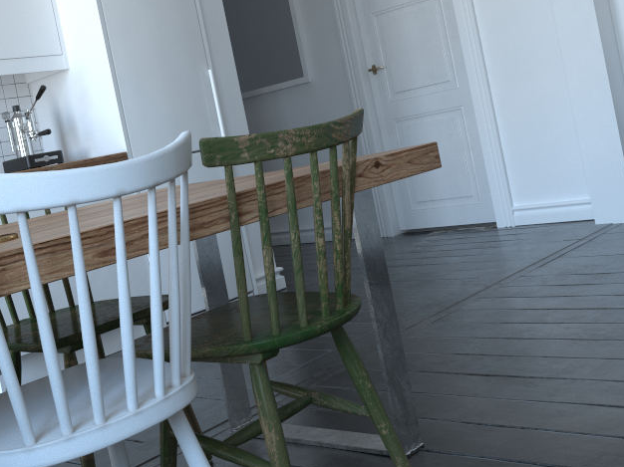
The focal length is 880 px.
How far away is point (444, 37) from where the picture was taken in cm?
543

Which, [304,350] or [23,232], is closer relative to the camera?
[23,232]

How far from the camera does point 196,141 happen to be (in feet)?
14.1

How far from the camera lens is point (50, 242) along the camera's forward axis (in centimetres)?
131

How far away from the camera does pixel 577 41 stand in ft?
15.1

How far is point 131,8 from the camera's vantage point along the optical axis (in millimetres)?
4043

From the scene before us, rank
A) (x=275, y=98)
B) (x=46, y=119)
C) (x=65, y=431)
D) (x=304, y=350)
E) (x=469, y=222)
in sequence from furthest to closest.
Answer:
(x=275, y=98)
(x=469, y=222)
(x=46, y=119)
(x=304, y=350)
(x=65, y=431)

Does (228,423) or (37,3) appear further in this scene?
(37,3)

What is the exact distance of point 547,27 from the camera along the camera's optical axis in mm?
4909

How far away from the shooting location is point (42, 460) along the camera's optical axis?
1266 mm

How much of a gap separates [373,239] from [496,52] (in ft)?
11.0

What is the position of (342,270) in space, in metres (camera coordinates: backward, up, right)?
(-1.74, -0.07, 0.06)

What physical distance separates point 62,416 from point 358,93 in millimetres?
4796

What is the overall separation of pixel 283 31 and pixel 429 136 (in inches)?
53.9

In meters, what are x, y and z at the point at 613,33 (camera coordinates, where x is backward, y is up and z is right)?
(-4.65, 1.07, 1.61)

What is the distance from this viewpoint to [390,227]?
5.94m

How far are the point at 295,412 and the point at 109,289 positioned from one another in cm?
216

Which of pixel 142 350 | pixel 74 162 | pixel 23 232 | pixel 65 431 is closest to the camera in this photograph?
pixel 23 232

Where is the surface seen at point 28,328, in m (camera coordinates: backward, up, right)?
(-2.31, -0.25, -0.74)

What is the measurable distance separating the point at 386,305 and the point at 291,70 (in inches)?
170

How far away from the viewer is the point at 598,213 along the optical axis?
4.76 meters

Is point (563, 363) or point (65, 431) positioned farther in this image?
point (563, 363)

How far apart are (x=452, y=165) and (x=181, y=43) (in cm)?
210
